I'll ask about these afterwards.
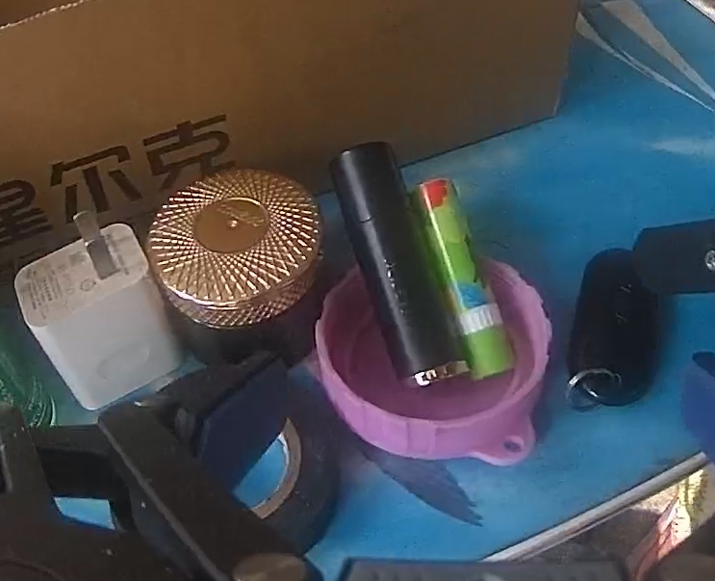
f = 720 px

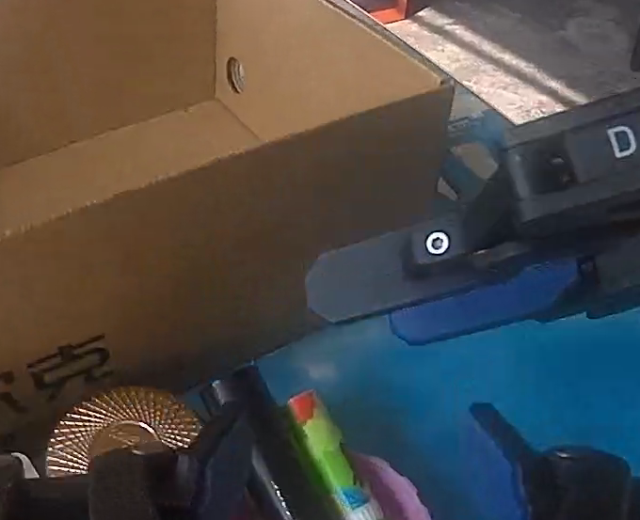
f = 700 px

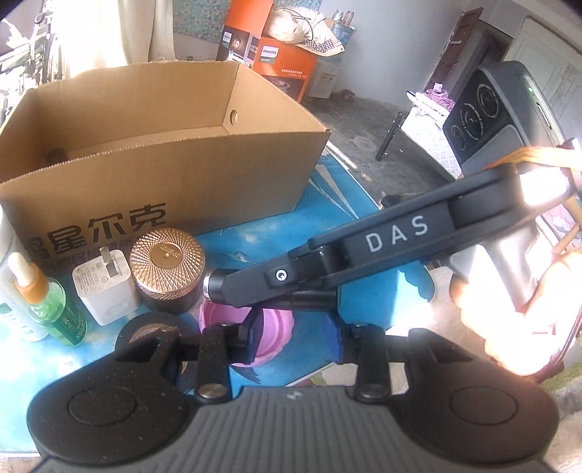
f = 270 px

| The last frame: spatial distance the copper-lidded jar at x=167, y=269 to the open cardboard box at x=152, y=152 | 8.2 cm |
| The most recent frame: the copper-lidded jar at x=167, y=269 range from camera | 18.0 cm |
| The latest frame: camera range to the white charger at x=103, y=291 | 15.0 cm |
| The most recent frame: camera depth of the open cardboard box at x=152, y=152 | 15.8 cm |
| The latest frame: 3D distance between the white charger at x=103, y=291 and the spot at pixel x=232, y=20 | 167.1 cm |
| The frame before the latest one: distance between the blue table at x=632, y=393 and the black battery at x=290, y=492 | 16.9 cm |
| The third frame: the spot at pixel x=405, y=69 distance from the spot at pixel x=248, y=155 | 342.3 cm |
